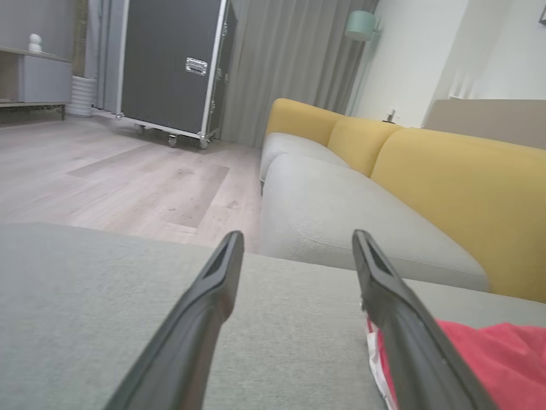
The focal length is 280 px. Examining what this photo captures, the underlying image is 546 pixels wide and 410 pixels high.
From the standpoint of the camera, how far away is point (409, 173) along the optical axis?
48.87 inches

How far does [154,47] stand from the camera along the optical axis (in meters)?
2.24

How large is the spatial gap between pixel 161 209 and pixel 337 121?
194.6 cm

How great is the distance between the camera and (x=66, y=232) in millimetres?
374

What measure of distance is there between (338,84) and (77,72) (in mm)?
2729

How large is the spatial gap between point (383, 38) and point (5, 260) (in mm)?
3368

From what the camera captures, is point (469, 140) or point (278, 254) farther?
point (469, 140)

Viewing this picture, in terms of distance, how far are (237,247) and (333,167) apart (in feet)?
4.39

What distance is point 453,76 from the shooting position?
1655 mm

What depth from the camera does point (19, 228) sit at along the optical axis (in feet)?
1.19

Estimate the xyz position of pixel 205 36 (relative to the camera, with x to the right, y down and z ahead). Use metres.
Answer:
(-0.520, -1.308, 2.227)

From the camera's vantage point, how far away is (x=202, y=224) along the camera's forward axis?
1279mm

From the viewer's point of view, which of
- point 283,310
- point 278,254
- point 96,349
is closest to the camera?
point 96,349

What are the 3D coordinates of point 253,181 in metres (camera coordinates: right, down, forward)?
(-0.142, -0.174, 2.135)

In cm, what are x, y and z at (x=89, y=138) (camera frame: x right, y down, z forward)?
(-134.9, -48.8, 214.4)

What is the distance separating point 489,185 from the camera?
2.566ft

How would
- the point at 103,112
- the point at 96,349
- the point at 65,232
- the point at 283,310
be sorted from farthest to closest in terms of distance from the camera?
the point at 103,112 → the point at 65,232 → the point at 283,310 → the point at 96,349

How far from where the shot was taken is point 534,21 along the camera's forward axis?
1339 mm

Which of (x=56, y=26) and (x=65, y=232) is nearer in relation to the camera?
(x=65, y=232)

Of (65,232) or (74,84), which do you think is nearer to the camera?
(65,232)

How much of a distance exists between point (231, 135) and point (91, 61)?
1595 mm

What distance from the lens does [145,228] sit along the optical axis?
1127 millimetres

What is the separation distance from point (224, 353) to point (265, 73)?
356.9cm
